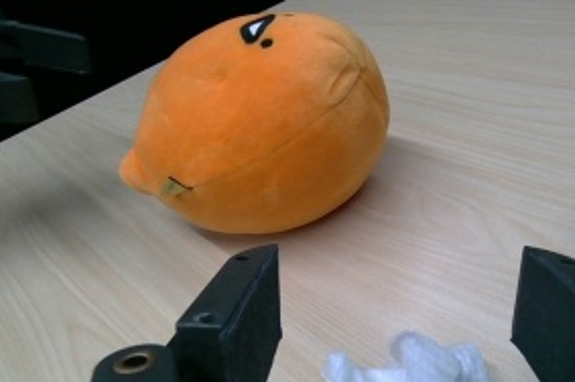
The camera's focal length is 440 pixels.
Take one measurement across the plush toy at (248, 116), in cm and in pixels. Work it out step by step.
Physical size ≈ 12.1 cm
Edges: (152, 80), (374, 164)
Size in pixels = √((374 - 152)² + (164 - 80)²) = 237 px
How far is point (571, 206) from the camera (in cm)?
22.9
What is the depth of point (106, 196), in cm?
34.0
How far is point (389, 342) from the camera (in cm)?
19.2
